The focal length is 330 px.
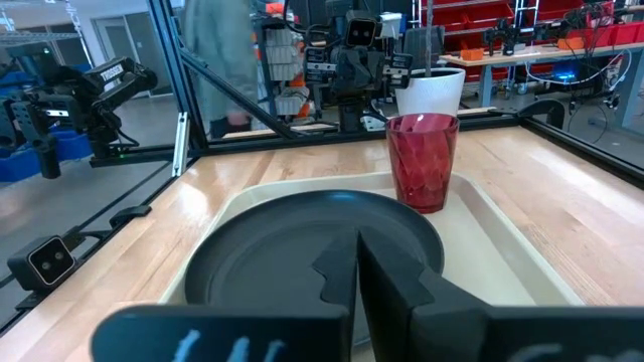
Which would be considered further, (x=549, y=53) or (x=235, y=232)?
(x=549, y=53)

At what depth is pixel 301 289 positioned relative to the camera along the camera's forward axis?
0.208 feet

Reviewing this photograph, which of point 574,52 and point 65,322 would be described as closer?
point 65,322

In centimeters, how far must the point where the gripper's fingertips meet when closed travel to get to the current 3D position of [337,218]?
29.3

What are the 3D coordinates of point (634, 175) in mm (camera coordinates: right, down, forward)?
(415, -10, 428)

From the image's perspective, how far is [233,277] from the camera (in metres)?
0.32

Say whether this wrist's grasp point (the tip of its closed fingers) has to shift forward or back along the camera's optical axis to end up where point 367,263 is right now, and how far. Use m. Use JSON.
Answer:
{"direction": "back", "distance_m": 0.021}

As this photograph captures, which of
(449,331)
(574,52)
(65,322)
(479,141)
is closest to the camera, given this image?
(449,331)

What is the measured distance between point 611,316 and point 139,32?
5076 mm

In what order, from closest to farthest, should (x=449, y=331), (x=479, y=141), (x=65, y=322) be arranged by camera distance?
1. (x=449, y=331)
2. (x=65, y=322)
3. (x=479, y=141)

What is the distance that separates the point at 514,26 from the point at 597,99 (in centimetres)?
119.4

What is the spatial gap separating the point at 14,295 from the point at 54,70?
1.783 ft

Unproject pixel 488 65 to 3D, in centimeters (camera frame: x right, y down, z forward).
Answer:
(127.3, -89.4, 247.0)

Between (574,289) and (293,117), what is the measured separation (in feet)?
9.52

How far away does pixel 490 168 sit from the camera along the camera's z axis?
0.52m

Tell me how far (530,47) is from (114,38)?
460.4 centimetres

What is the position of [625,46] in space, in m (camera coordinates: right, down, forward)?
(2.014, -0.903, 2.144)

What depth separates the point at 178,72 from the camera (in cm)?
71.3

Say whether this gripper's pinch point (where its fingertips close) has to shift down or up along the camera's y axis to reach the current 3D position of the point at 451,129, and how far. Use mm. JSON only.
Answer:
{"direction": "up", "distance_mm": 80}

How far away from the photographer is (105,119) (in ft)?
2.45

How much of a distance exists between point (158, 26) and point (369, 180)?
0.56 meters

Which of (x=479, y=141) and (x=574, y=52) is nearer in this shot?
(x=479, y=141)

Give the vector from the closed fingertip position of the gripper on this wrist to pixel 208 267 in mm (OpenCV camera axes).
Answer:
(-124, 67, 216)

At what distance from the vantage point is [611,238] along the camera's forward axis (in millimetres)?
333

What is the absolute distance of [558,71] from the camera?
10.296ft

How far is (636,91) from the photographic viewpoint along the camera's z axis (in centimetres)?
249.5

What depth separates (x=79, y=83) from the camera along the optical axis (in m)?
0.72
